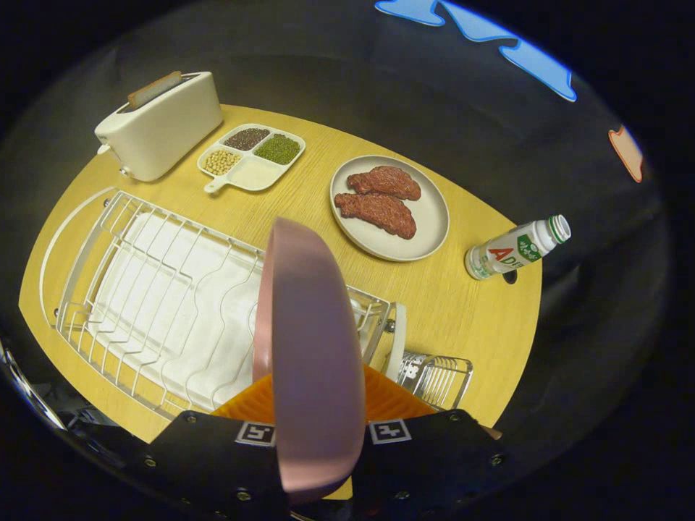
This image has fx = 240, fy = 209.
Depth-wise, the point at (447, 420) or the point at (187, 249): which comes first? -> the point at (447, 420)
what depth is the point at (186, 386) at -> 8.0in
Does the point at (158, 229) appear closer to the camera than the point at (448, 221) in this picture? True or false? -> true
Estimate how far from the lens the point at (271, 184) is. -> 13.0in
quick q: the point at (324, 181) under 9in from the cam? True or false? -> false
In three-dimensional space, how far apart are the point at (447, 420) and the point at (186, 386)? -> 11.7in
